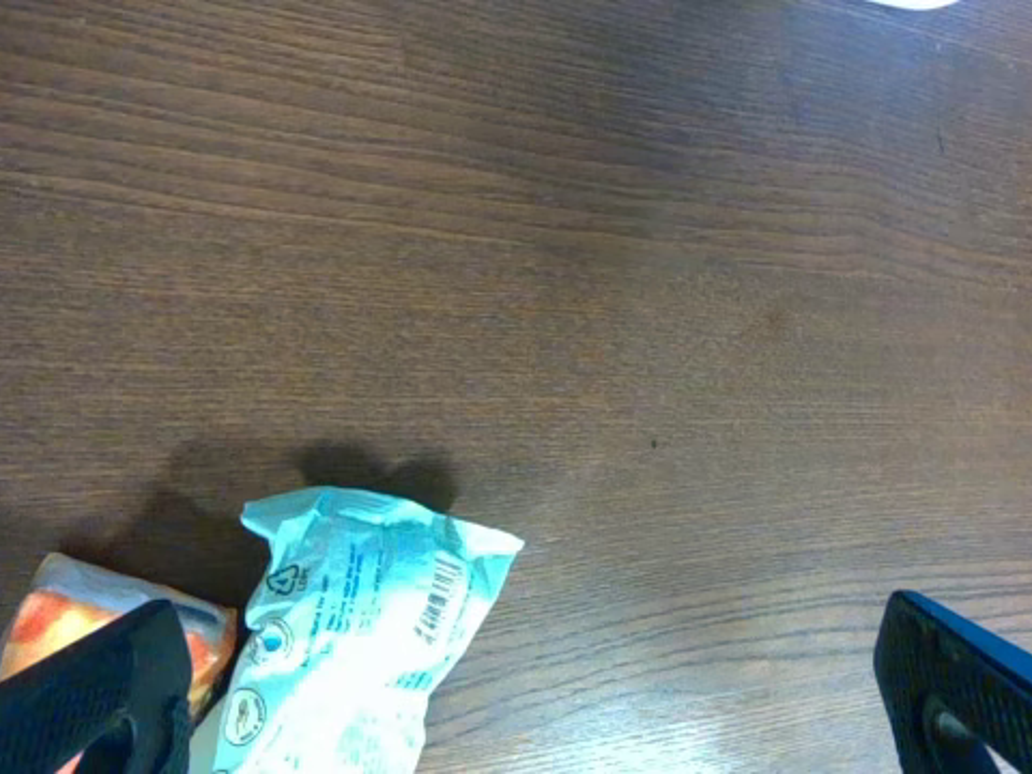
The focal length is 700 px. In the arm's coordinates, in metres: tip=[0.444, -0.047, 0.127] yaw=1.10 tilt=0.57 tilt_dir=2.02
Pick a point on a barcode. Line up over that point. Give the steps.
Barcode: at (446, 570)
Going straight down, the gripper lands at: (389, 498)
Error right in the image ≈ 0.015 m
Error up in the image ≈ -0.021 m
Image right, in the arm's axes = (cos(yaw), sin(yaw)) = (cos(1.10), sin(1.10)) = (0.454, 0.891)
Image up, in the arm's axes = (-sin(yaw), cos(yaw)) = (-0.891, 0.454)
Move = error right × image right + error up × image up = 0.015 × (0.454, 0.891) + (-0.021) × (-0.891, 0.454) = (0.026, 0.004) m
New position = tip + move = (0.444, -0.047) + (0.026, 0.004) = (0.470, -0.043) m
Distance to move = √(0.026² + 0.004²) = 0.026 m
Lined up already (within 0.02 m)? 0.026 ≥ 0.02, so no
